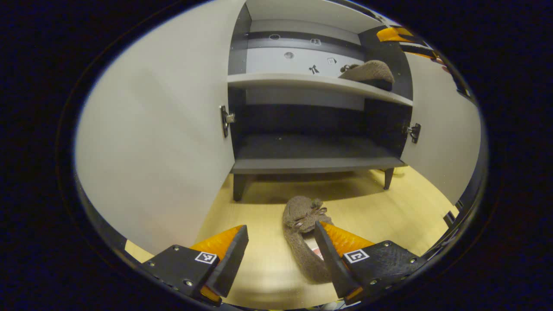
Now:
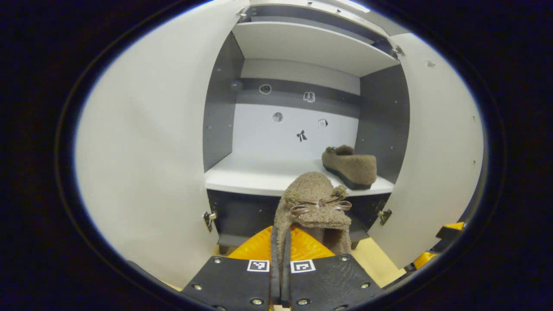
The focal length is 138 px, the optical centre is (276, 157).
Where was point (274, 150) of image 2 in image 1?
hidden
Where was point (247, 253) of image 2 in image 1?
on the gripper
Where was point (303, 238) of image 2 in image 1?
on the gripper
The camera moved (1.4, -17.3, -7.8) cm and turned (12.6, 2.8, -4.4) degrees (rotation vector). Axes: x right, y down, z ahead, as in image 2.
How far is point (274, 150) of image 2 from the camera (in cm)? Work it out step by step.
Same point in image 1: hidden, so can't triangulate
Estimated depth ≈ 47.5 cm
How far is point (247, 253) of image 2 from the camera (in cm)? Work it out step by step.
Same point in image 1: it moves with the camera, so can't triangulate
Estimated depth ≈ 7.9 cm
